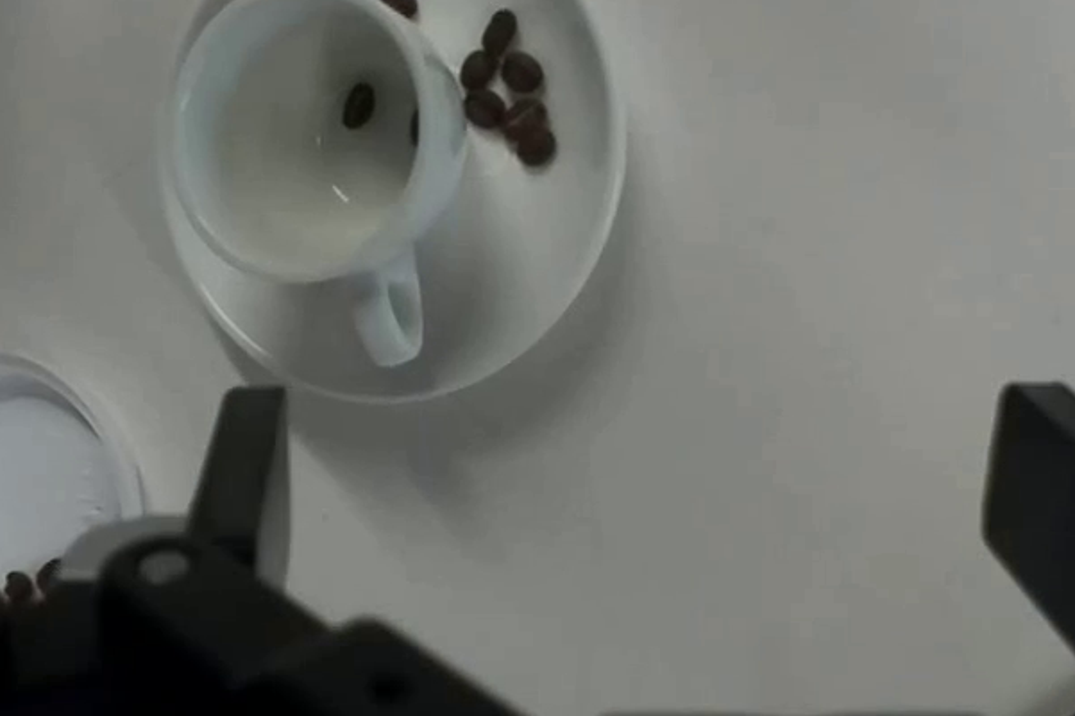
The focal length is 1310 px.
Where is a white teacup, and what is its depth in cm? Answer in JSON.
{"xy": [313, 199], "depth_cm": 32.2}
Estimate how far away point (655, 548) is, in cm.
29.9
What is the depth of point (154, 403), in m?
0.359
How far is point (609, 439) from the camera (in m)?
0.303
